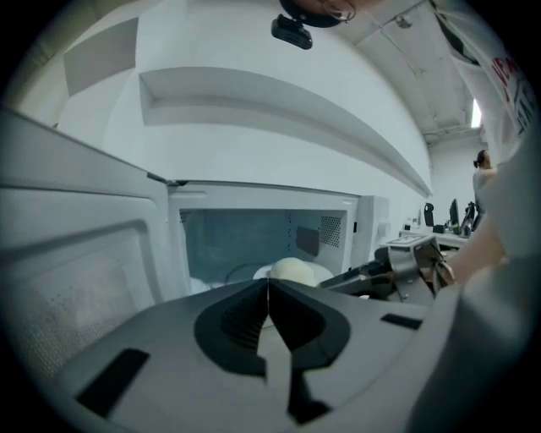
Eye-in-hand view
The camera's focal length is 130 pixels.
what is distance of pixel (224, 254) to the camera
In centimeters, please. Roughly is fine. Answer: 39
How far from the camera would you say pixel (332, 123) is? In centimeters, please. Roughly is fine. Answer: 58
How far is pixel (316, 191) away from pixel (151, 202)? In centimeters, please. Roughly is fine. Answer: 21
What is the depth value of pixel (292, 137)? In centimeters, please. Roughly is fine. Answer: 53
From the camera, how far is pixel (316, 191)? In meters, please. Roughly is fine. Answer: 0.19
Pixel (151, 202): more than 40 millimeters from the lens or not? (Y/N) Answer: Y
